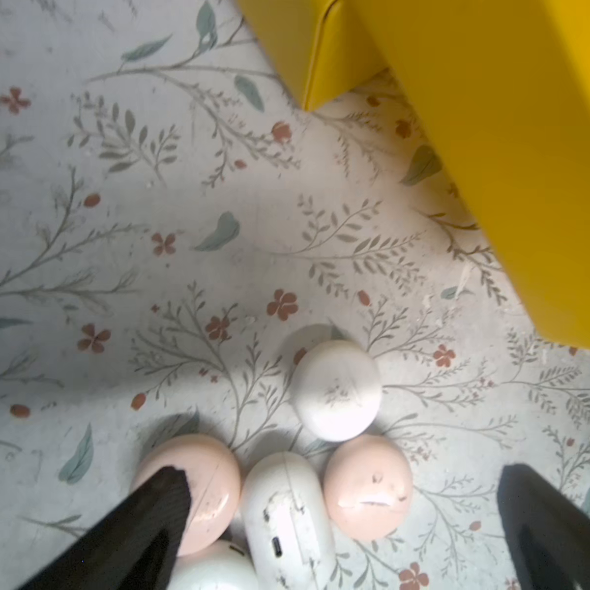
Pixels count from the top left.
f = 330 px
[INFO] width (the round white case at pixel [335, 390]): 4.8 cm
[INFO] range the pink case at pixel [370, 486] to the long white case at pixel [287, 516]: 4.3 cm
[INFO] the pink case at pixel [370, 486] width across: 4.8 cm
